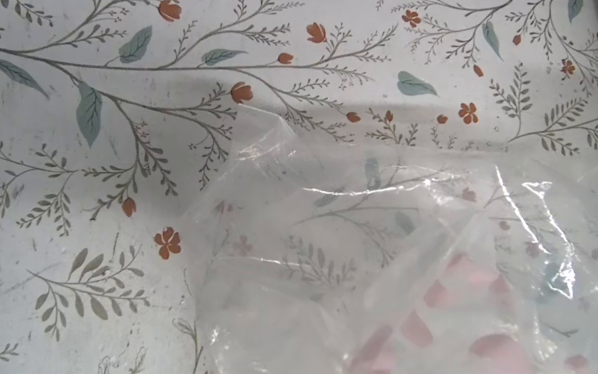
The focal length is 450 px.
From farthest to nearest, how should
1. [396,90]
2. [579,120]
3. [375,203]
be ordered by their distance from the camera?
[579,120] > [396,90] > [375,203]

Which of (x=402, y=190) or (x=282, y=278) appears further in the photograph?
(x=402, y=190)

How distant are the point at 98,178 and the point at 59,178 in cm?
2.2

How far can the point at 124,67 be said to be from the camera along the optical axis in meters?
0.278

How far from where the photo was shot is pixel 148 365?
9.57 inches

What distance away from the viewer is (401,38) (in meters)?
0.345

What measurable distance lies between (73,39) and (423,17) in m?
0.258

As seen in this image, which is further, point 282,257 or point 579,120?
point 579,120

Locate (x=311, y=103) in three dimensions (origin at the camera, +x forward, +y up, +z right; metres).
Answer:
(0.310, 0.054, 0.008)

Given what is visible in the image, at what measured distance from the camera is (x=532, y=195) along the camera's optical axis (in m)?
0.342

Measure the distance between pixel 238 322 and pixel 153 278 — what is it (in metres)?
0.055

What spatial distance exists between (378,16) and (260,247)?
7.45 inches

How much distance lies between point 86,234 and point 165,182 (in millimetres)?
54

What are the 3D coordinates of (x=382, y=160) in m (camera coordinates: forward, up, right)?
(0.315, 0.017, 0.056)

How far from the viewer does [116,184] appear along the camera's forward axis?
0.260 metres

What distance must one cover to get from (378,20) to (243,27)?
0.105 meters

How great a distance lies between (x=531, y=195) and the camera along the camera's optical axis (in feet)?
1.122

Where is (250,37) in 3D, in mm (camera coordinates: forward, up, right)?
(309, 98, -35)

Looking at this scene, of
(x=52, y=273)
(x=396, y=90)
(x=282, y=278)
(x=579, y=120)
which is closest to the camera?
(x=52, y=273)

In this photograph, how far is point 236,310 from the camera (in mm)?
264

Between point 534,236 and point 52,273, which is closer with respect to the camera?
point 52,273

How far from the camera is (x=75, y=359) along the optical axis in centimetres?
23.3

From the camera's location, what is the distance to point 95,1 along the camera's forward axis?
28.3cm
